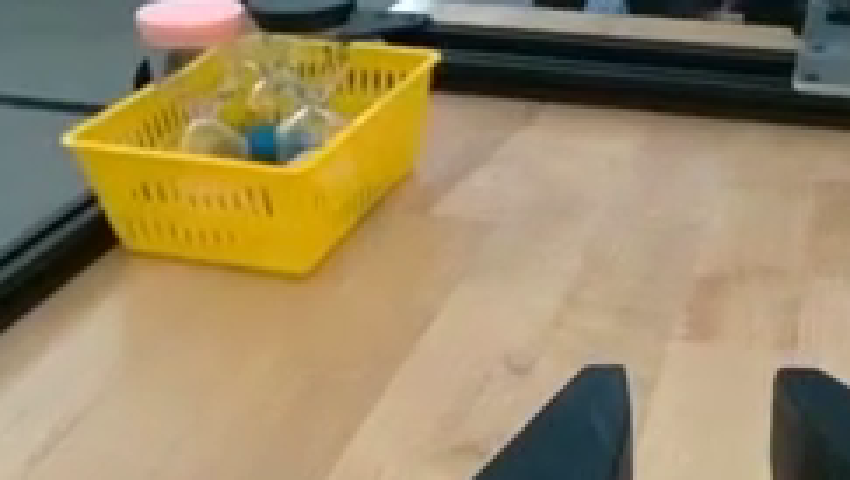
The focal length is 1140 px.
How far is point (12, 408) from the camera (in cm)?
39.3
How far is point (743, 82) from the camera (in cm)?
64.5
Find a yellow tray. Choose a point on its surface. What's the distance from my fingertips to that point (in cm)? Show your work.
Where the fingertips would meet: pixel (695, 408), depth ≈ 11.0 cm
Yellow tray: pixel (218, 211), depth ≈ 46.6 cm
Forward = object depth − fingertip depth = 46.6 − 11.0 = 35.6 cm
Right of the fingertips ≈ -16.3 cm
Down from the fingertips ≈ -1.8 cm
Straight-line distance = √(forward² + right² + down²) = √(35.6² + (-16.3)² + (-1.8)²) = 39.2 cm
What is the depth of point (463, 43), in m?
0.72
